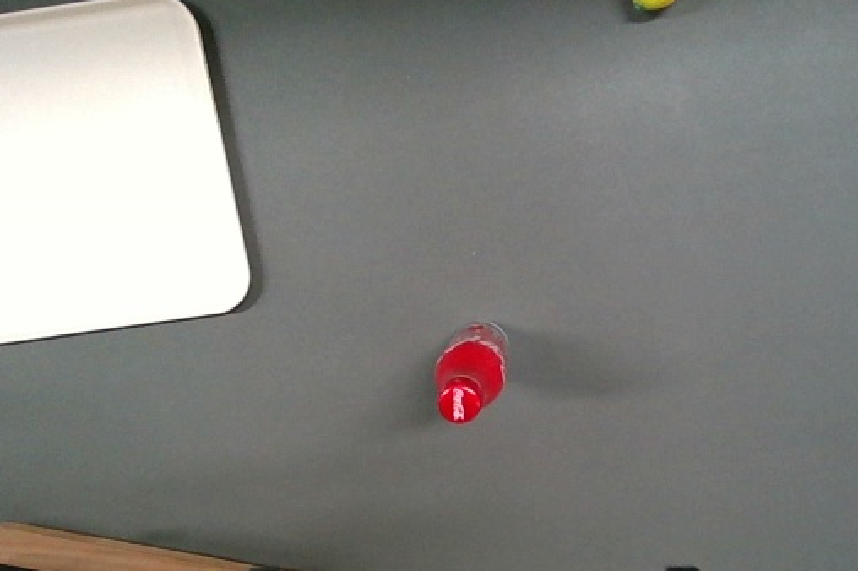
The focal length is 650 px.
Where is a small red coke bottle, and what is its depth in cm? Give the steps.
Location: (472, 367)
Edges: (436, 370), (503, 375)
Size in the image = √((503 − 436)² + (375 − 370)²) = 67 px
Physical size ≈ 5.0 cm
Depth = focal length × physical size ÷ size in the image = 650 × 5.0 ÷ 67 = 48.5 cm
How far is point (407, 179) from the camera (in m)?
0.559
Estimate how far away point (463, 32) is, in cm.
53.8
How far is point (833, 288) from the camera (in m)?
0.574
